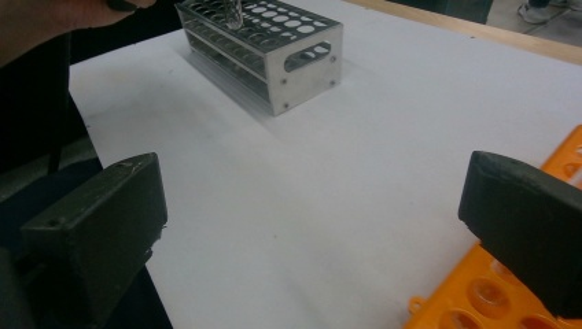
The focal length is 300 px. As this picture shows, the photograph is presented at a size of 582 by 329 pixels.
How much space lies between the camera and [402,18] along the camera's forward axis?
1.628 feet

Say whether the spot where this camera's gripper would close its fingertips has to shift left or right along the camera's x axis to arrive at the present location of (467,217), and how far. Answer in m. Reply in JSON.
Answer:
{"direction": "right", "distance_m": 0.040}

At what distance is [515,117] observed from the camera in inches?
11.68

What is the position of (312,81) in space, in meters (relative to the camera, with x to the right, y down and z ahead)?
(0.025, -0.096, 0.340)

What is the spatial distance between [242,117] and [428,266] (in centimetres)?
23.9

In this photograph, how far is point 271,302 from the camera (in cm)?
19.3

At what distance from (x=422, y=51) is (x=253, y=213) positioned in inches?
13.12

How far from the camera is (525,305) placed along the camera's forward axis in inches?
5.32

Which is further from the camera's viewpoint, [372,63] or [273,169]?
[372,63]

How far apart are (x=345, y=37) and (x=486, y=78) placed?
20.8 cm

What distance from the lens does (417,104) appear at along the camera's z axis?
327 millimetres

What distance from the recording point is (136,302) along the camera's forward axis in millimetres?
200

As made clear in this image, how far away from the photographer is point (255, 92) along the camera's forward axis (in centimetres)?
34.7

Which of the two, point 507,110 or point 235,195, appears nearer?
point 235,195

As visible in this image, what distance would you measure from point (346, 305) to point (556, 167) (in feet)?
0.521

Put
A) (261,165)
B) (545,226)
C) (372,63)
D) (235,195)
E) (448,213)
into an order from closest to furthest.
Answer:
(545,226)
(448,213)
(235,195)
(261,165)
(372,63)

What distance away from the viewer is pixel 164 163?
0.975ft

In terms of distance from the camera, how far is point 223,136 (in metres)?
0.319

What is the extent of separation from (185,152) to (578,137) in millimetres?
322

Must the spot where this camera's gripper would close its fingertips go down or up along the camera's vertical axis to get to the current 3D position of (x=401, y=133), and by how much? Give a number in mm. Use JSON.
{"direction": "up", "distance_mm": 40}

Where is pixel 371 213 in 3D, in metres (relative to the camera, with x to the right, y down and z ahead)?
(0.064, 0.038, 0.235)

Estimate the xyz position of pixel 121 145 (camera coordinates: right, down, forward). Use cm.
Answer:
(-18.4, -2.1, 32.3)

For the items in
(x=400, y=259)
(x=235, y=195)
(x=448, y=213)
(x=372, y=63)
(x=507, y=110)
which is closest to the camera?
(x=400, y=259)

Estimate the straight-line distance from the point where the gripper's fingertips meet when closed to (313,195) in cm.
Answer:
14.1

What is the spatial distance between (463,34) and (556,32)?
204.1 cm

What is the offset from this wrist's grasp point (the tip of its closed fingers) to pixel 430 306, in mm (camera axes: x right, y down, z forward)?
(57, 58, 27)
